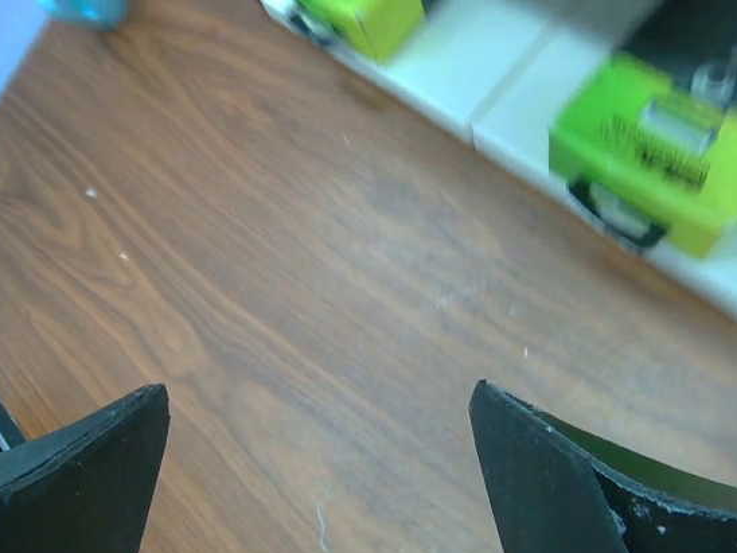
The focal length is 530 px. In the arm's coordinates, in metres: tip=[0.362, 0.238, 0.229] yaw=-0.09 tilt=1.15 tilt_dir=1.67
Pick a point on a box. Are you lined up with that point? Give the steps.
Box: at (644, 147)
Spot straight below the gripper: (451, 430)
Error right in the image ≈ 0.115 m
Error up in the image ≈ 0.128 m
Image right, in the arm's axes = (cos(yaw), sin(yaw)) = (cos(-0.09), sin(-0.09)) = (0.996, -0.090)
Image up, in the arm's axes = (-sin(yaw), cos(yaw)) = (0.090, 0.996)
Move = error right * image right + error up * image up = 0.115 * (0.996, -0.090) + 0.128 * (0.090, 0.996) = (0.126, 0.117) m
Target = tip + move = (0.362, 0.238) + (0.126, 0.117) = (0.488, 0.355) m
Distance to move = sqrt(0.126^2 + 0.117^2) = 0.172 m
Lined up (within 0.02 m)? 0.172 >= 0.02, so no
